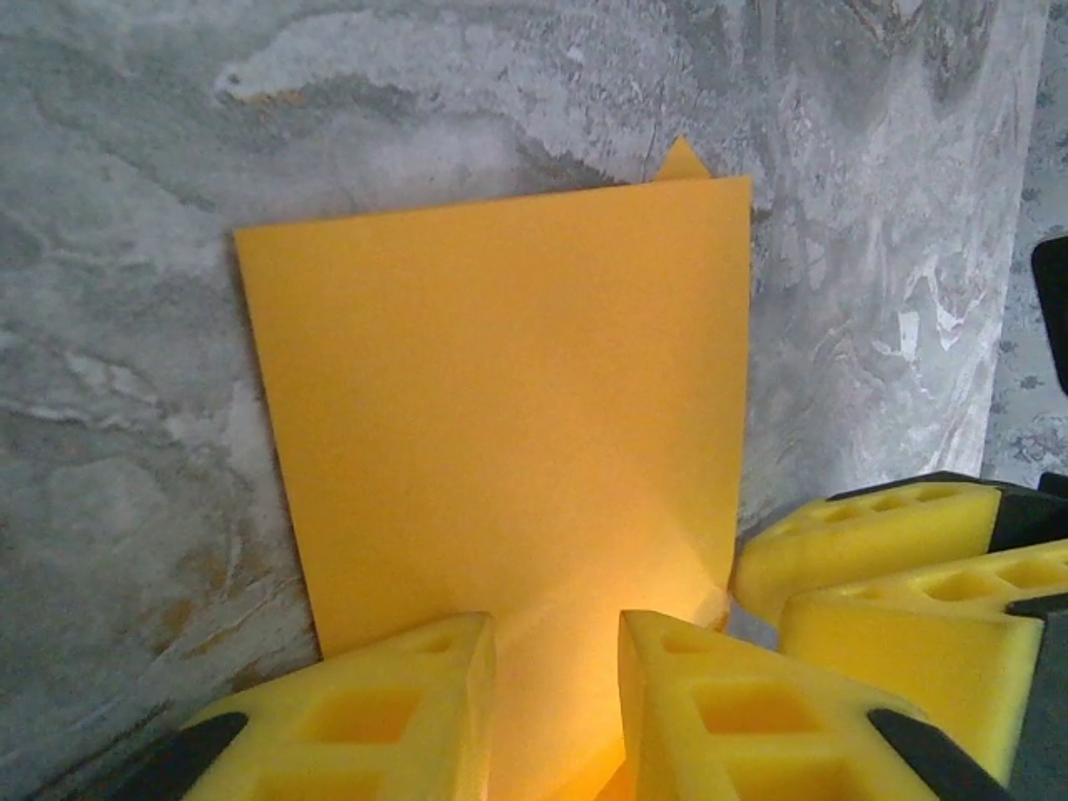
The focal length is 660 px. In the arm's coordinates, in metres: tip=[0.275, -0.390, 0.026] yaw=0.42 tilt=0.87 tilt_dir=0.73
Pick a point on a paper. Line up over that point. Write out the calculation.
Paper: at (506, 379)
Spot straight below the gripper: (505, 624)
Error right in the image ≈ -0.001 m
Error up in the image ≈ 0.038 m
Image right, in the arm's axes = (cos(yaw), sin(yaw)) = (cos(0.42), sin(0.42)) = (0.913, 0.408)
Image up, in the arm's axes = (-sin(yaw), cos(yaw)) = (-0.408, 0.913)
Move = error right * image right + error up * image up = -0.001 * (0.913, 0.408) + 0.038 * (-0.408, 0.913) = (-0.016, 0.034) m
New position = tip + move = (0.275, -0.390) + (-0.016, 0.034) = (0.259, -0.356) m
Distance to move = sqrt((-0.016)^2 + 0.034^2) = 0.038 m
Already lined up (within 0.02 m)? 0.038 >= 0.02, so no
